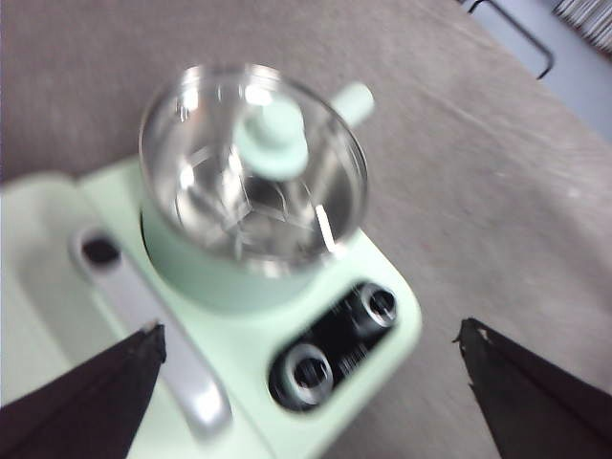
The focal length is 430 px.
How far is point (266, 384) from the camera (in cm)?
30.9
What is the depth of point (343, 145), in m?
0.327
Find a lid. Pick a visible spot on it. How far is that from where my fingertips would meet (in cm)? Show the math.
Where the fingertips would meet: pixel (316, 334), depth ≈ 12.3 cm
Lid: pixel (253, 166), depth ≈ 26.7 cm
Ahead = object depth - fingertip depth = 26.7 - 12.3 = 14.4 cm
Right of the fingertips ≈ -3.7 cm
Down from the fingertips ≈ -6.8 cm
Straight-line distance = sqrt(ahead^2 + right^2 + down^2) = sqrt(14.4^2 + (-3.7)^2 + (-6.8)^2) = 16.3 cm
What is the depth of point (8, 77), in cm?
42.0
